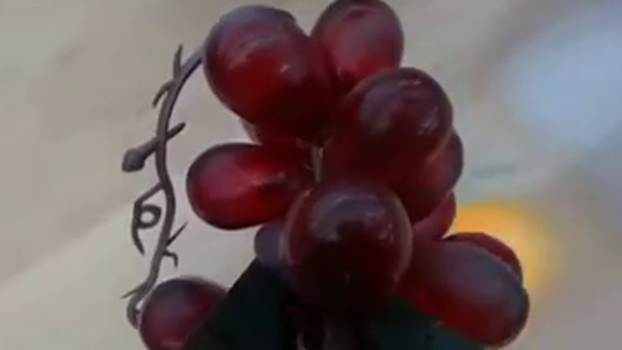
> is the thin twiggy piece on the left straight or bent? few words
Bent in a curve
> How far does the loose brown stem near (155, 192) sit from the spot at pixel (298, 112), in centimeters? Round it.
~17 cm.
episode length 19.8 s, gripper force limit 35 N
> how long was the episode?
The episode was 19.8 s long.
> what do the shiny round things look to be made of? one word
Plastic
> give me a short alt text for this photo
Bunch of glossy red grapes, close up
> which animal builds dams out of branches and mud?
Beavers build dams out of branches and mud.
